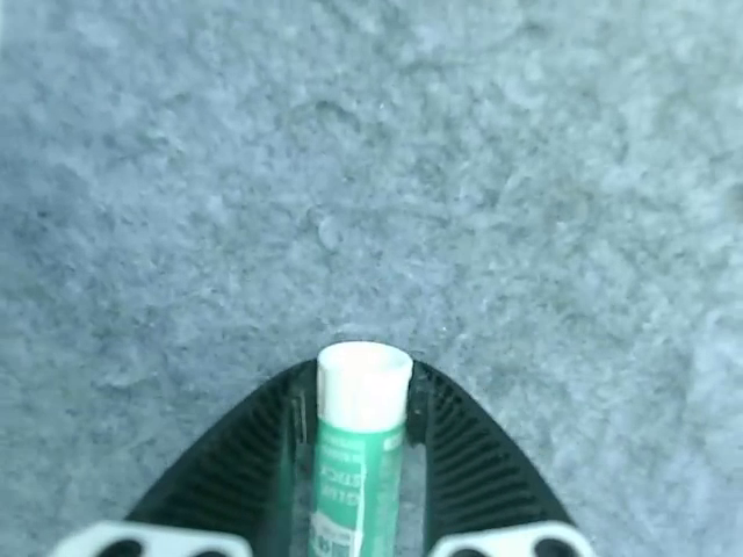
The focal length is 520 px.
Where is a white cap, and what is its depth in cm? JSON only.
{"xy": [363, 389], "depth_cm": 10.7}
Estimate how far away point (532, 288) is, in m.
0.12
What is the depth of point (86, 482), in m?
0.14
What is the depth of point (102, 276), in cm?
12.0
